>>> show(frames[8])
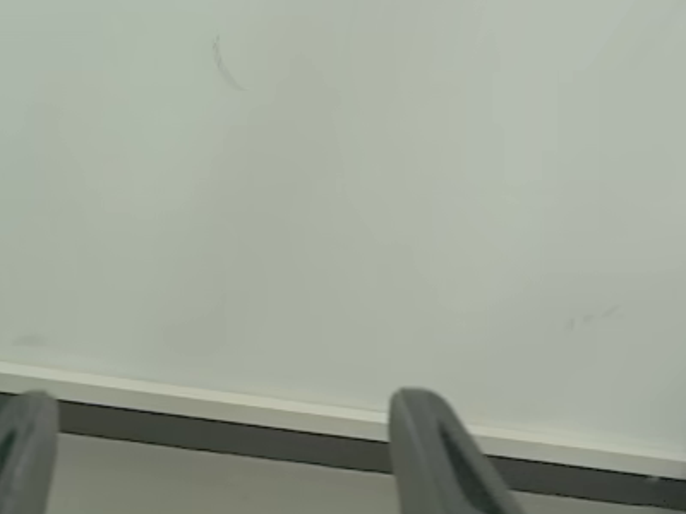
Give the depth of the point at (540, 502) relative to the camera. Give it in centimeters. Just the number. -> 88.4
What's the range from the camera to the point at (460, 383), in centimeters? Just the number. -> 82.0
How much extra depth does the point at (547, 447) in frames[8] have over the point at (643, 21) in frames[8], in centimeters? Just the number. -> 16.6
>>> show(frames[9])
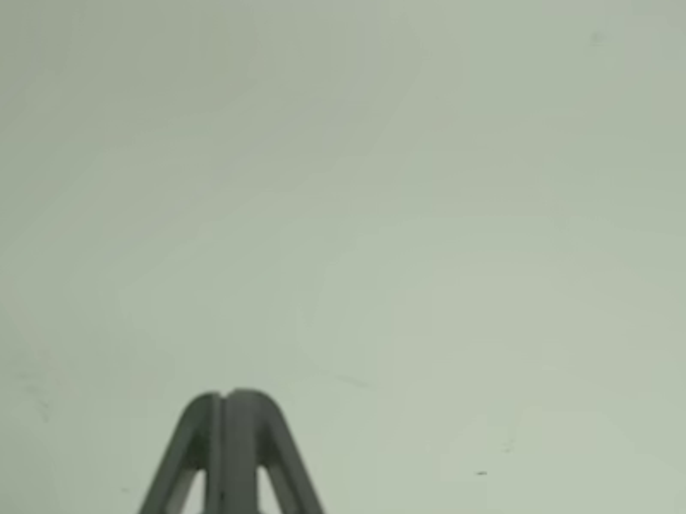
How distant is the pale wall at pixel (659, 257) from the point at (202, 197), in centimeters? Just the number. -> 29.9
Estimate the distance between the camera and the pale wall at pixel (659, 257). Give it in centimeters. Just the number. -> 56.4
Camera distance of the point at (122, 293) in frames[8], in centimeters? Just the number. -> 72.7
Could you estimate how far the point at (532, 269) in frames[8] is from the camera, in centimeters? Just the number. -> 78.1
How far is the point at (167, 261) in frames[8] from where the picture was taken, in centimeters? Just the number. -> 71.9
